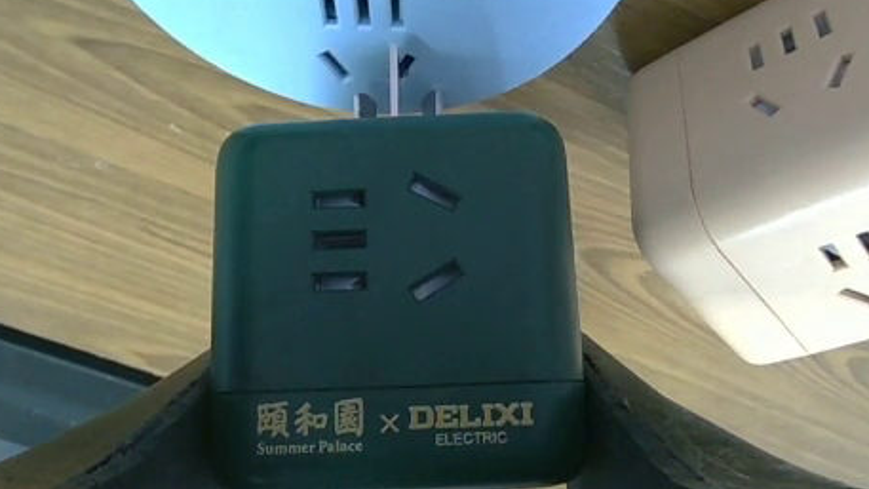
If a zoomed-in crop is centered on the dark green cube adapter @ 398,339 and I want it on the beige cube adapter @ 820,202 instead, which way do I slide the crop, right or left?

Right

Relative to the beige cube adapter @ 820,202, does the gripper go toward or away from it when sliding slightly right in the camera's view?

Toward

